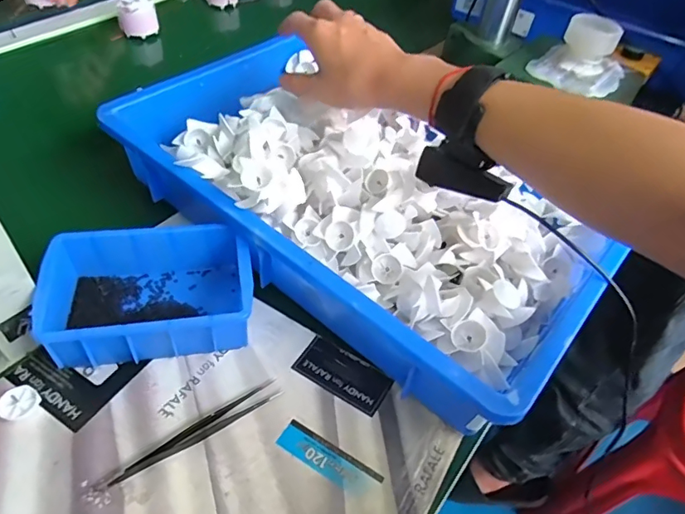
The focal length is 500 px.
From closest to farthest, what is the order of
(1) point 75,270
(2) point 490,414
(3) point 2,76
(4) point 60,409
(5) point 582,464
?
(2) point 490,414, (4) point 60,409, (1) point 75,270, (3) point 2,76, (5) point 582,464

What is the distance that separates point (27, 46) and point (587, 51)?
0.741 meters

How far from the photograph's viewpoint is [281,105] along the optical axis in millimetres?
509

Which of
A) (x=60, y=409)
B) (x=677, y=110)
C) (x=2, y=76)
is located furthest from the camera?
(x=677, y=110)

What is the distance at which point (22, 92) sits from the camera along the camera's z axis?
719 millimetres

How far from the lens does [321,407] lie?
37.1cm

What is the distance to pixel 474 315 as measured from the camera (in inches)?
14.36

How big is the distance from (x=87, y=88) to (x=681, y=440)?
40.57 inches

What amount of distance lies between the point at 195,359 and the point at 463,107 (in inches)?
10.56

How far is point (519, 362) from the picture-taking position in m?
0.379

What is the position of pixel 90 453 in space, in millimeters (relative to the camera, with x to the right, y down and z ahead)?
(-167, 130, 334)

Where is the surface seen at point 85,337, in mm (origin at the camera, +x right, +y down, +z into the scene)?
(-172, 54, 337)

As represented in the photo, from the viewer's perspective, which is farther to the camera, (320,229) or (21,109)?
(21,109)

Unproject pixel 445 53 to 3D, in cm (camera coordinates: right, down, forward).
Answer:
(14.8, -29.2, 72.4)

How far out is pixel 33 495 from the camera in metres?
0.314

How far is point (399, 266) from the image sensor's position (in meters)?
0.410

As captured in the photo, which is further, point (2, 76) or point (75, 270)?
point (2, 76)

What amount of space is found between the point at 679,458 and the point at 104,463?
770 millimetres

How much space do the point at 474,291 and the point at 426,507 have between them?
157 millimetres

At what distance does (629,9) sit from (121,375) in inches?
42.02

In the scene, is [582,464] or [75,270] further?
[582,464]

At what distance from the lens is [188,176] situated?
1.354 feet

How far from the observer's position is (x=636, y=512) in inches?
41.47
